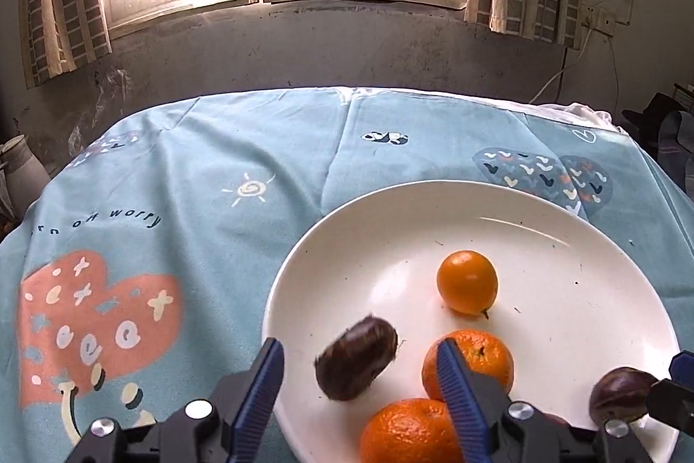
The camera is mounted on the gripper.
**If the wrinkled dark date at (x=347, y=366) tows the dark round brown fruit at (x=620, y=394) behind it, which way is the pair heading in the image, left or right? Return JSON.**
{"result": "left"}

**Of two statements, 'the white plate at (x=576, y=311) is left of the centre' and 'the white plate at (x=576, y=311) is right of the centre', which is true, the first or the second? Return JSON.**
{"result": "the second"}

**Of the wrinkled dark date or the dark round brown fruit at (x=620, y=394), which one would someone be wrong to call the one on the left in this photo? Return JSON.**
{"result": "the dark round brown fruit"}

